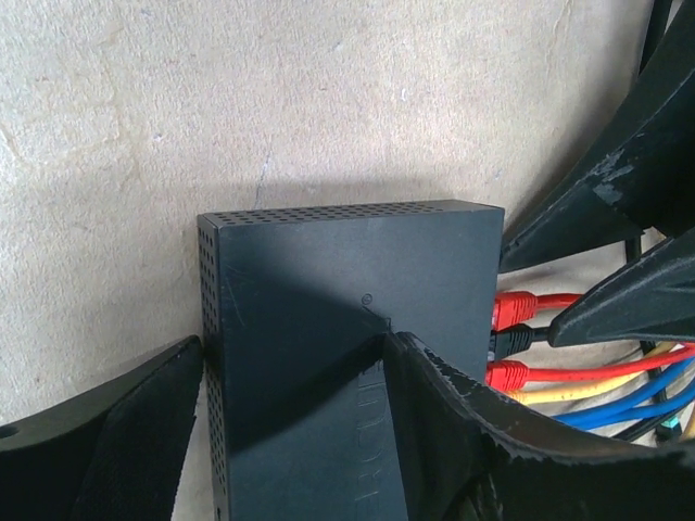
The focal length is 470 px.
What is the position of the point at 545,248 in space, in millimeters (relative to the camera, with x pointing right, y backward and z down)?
(80, -193, -5)

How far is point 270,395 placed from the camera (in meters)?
0.136

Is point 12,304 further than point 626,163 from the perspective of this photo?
No

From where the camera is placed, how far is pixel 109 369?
0.136 meters

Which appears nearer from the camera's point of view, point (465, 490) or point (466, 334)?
point (465, 490)

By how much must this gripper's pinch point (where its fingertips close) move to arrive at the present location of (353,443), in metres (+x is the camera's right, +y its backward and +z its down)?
(0.017, -0.009, 0.036)

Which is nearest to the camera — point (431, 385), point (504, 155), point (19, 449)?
point (19, 449)

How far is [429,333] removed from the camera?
16.0 cm

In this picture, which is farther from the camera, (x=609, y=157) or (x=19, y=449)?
(x=609, y=157)

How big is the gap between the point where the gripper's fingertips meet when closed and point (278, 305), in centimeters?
2.2

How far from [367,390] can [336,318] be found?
3.0 cm

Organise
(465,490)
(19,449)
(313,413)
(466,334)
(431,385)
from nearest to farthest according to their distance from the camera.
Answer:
1. (19,449)
2. (465,490)
3. (431,385)
4. (313,413)
5. (466,334)

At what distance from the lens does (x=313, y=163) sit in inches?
5.98

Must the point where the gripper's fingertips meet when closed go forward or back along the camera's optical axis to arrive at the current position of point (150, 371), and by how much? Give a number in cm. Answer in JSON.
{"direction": "back", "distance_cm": 4.3}

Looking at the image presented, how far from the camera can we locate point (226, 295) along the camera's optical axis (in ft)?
0.401

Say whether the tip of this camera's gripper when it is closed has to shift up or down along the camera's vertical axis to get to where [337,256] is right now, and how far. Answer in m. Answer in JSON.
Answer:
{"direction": "up", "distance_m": 0.027}

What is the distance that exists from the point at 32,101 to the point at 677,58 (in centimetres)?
20.2

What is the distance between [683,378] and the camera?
0.959 ft

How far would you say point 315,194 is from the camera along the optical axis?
0.155 metres

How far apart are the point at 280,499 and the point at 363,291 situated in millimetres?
72

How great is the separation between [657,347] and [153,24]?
0.279 metres

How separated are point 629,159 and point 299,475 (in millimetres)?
162

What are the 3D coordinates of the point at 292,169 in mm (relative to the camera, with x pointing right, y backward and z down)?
(-18, -149, -29)

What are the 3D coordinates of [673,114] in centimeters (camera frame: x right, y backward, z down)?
(11.4, -16.8, -5.1)

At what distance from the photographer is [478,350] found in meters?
0.173

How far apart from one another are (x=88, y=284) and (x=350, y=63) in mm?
105

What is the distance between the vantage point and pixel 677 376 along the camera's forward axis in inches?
10.15
